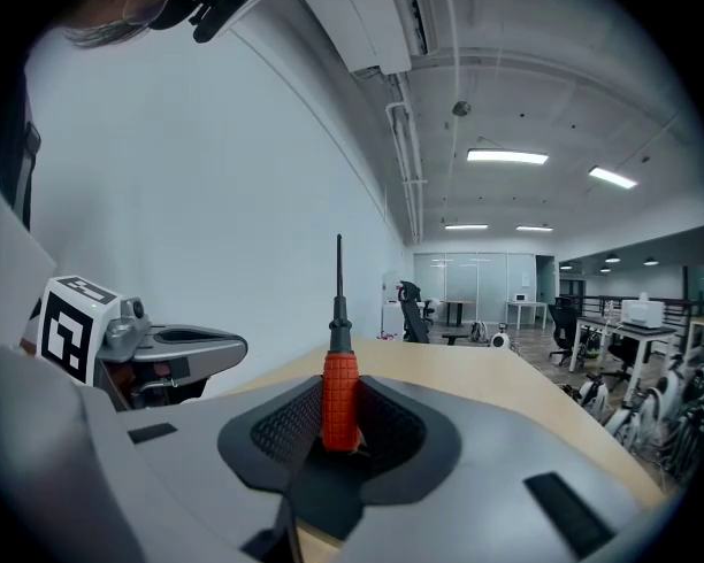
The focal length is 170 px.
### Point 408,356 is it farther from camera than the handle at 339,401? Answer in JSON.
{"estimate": true}

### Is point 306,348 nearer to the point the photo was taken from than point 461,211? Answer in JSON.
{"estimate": true}

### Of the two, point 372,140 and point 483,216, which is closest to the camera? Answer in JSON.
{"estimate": "point 372,140"}

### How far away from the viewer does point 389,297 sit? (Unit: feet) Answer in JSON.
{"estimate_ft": 7.4}

